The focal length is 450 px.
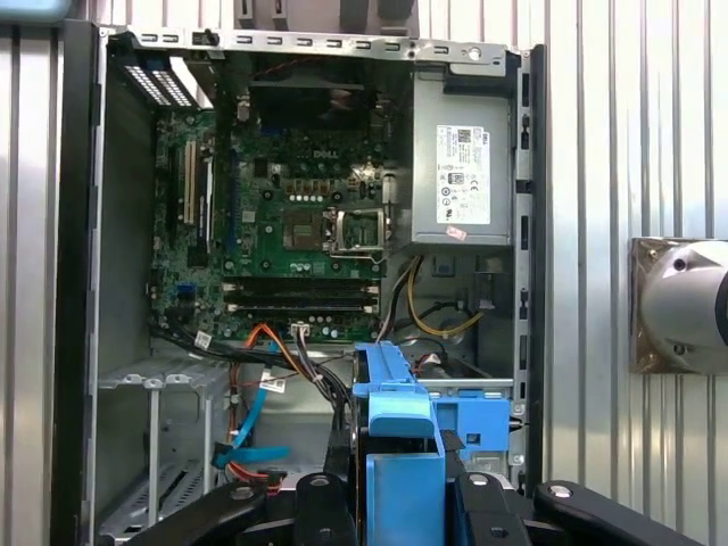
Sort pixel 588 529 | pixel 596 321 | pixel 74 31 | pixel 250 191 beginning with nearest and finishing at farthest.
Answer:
pixel 588 529 → pixel 74 31 → pixel 250 191 → pixel 596 321

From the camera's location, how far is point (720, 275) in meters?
0.441

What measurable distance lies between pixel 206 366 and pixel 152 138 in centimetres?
24.9

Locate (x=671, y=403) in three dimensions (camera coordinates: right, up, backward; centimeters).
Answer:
(36.8, -14.9, -53.0)

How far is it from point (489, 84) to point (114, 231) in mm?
331

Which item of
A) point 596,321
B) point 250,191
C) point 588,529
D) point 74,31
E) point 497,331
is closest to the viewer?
point 588,529

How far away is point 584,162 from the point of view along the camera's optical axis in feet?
1.738

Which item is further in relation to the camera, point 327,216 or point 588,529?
point 327,216

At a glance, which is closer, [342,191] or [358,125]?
[358,125]

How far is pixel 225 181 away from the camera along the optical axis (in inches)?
17.44

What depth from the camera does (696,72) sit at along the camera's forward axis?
0.540 metres

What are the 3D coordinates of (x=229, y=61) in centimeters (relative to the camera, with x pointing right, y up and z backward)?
(-10.3, 16.8, -34.9)

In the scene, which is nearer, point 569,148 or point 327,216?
point 327,216

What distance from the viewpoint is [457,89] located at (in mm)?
352

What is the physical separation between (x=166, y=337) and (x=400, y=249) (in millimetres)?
235

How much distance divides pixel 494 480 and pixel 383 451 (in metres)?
0.031

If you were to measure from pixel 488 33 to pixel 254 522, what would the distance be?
22.49 inches

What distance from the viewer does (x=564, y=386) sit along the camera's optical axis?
0.522 metres

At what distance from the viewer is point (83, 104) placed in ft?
1.051

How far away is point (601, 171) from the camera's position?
531 mm

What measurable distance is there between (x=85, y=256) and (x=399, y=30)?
0.398m

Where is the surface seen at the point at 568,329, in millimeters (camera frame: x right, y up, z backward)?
(241, -60, -524)

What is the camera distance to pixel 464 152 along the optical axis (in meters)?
0.355
